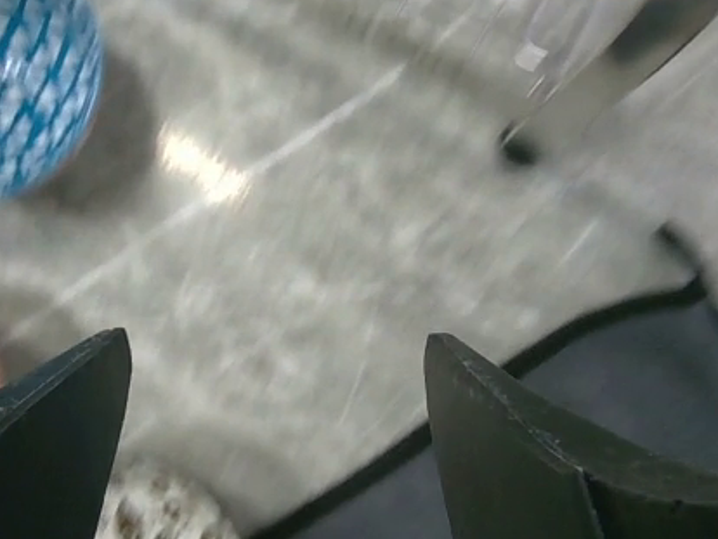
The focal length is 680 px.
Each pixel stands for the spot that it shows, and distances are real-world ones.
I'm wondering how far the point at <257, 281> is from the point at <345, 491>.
Approx. 10.8 cm.

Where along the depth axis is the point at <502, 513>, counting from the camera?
Approx. 9.2 cm.

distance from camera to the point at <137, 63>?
Approx. 33.7 cm.

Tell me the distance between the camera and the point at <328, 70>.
Approx. 34.4 cm.

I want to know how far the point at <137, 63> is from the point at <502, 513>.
Approx. 31.0 cm.

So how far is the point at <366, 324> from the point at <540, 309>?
Approx. 8.5 cm.

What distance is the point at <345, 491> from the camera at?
Approx. 32.3 cm.

